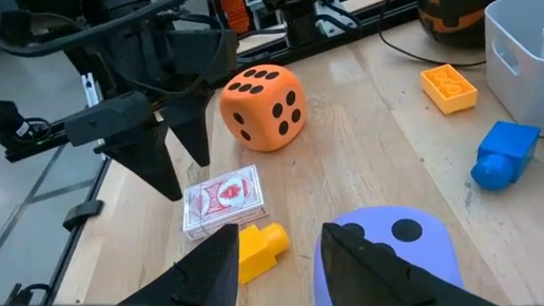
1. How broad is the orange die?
The orange die is approximately 10.2 centimetres in width.
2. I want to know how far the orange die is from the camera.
Seen from the camera, the orange die lies at a depth of 38.3 centimetres.
